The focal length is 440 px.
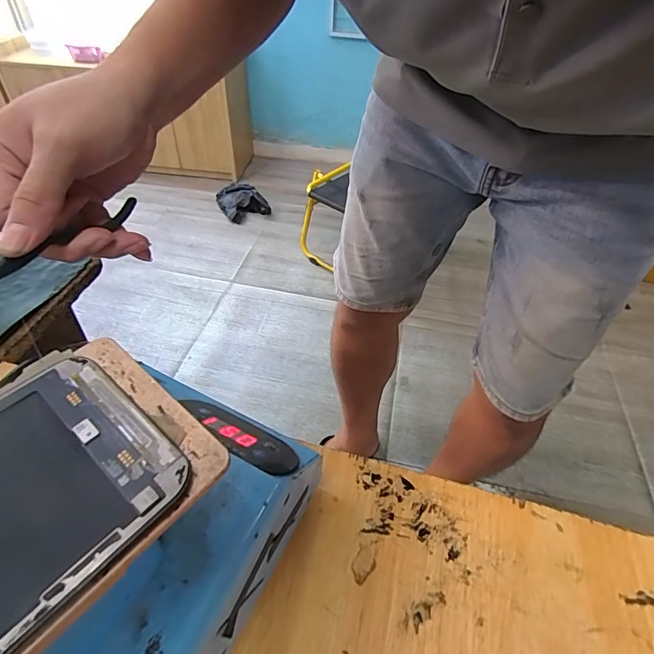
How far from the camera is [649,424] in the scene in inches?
45.05

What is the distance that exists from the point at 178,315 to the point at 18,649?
1.30 m

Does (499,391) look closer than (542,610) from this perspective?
No

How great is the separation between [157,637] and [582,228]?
48.6 cm

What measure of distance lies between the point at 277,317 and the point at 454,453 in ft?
2.40

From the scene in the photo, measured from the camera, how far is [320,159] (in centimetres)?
199.9

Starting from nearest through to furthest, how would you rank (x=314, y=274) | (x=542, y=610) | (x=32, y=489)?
(x=32, y=489) < (x=542, y=610) < (x=314, y=274)

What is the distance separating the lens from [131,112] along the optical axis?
10.56 inches

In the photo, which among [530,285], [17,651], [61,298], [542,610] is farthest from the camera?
[530,285]

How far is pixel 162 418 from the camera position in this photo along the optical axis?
0.16 m

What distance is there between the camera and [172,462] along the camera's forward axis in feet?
0.47

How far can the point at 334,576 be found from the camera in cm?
25.2

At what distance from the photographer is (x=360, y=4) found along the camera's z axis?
10.52 inches

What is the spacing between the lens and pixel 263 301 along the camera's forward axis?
4.607 ft

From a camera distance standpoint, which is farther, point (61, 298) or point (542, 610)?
point (61, 298)

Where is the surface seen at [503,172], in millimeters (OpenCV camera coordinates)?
(194, -172, 470)

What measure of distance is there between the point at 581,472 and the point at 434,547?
98.5 cm

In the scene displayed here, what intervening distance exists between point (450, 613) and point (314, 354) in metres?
1.04

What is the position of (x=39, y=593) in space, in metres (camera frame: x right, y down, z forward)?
(-0.073, 0.066, 0.120)

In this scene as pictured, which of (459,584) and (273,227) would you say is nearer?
(459,584)

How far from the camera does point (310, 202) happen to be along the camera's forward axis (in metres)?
1.45

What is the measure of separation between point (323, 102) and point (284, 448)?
6.418ft

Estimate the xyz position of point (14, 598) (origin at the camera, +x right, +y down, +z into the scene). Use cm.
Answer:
(-7.9, 6.7, 11.9)
